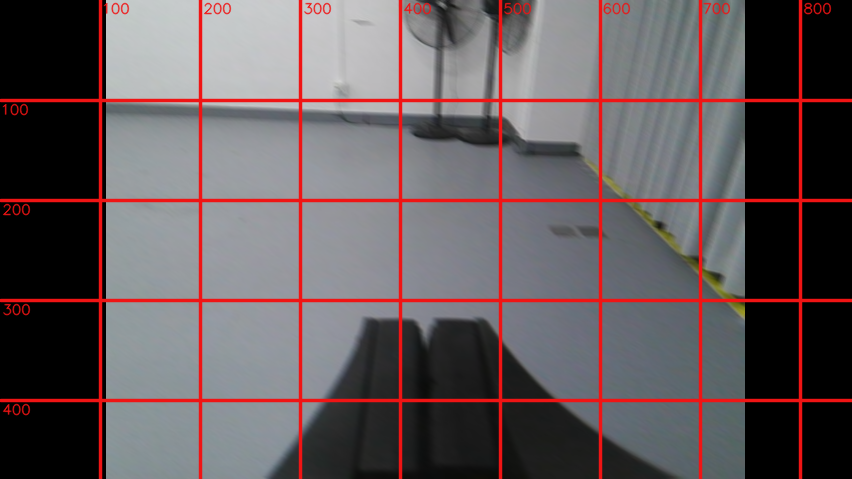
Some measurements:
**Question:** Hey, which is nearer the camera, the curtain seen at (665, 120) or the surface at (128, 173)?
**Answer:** The curtain seen at (665, 120) is the nearer one.

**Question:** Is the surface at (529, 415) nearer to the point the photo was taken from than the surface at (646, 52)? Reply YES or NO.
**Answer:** YES

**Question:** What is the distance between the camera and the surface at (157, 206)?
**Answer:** That's 8.2 feet.

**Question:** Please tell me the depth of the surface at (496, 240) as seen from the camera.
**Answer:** It's about 7.4 feet away.

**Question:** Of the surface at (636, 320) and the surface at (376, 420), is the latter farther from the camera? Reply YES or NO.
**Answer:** NO

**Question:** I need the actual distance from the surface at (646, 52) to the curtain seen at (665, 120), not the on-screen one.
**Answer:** Best guess: 1.4 feet.

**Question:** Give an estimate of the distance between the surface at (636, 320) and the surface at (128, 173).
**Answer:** Around 9.1 feet, point to point.

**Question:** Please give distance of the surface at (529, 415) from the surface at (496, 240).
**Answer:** About 7.2 feet.

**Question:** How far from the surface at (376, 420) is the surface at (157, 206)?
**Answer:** My estimate is 9.0 feet.

